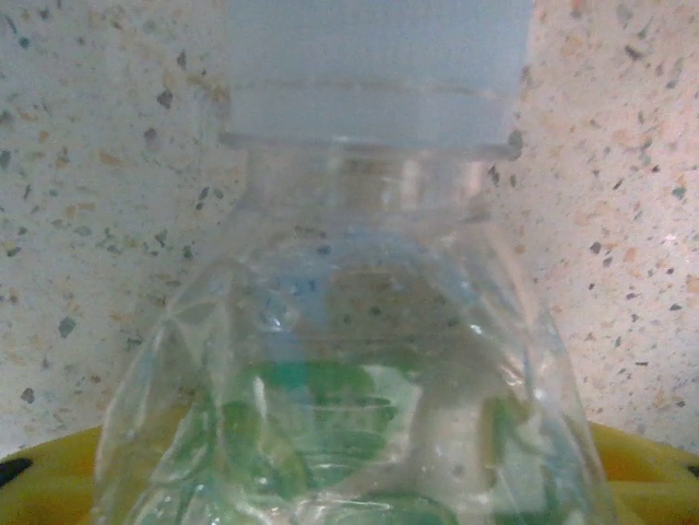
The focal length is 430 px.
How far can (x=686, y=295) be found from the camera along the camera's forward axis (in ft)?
0.310

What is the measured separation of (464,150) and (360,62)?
0.024 metres

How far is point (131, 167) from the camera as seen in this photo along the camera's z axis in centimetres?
7.6

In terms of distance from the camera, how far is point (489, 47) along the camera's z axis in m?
0.074

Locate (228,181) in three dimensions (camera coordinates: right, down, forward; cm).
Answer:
(-2.2, -1.5, 7.8)

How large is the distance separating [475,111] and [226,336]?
0.062 m

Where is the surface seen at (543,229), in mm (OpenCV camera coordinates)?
(40, -7, 86)

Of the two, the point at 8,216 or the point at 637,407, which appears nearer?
the point at 8,216

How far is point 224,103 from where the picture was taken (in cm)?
7.4

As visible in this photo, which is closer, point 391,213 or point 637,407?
point 391,213

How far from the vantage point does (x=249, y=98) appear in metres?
0.074

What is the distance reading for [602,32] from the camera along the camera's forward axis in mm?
76

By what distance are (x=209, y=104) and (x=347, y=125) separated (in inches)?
0.96

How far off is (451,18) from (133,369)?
0.090 m

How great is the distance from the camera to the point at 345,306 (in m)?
0.084

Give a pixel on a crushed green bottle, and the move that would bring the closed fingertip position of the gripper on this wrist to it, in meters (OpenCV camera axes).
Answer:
(360, 404), offset (0.001, -0.009, -0.018)

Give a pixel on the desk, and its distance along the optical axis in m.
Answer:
(67,165), 0.075 m

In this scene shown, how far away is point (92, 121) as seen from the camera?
0.073 meters
